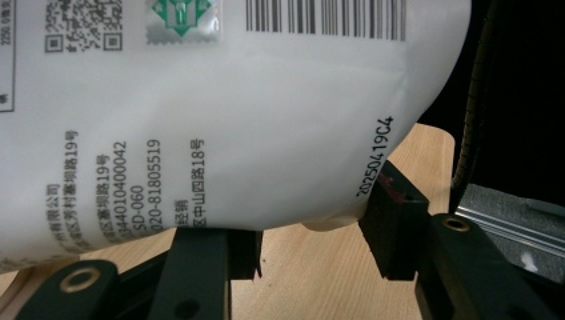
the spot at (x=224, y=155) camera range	6.2 centimetres.
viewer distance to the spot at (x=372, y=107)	6.3 centimetres.
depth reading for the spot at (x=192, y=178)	6.2 centimetres.
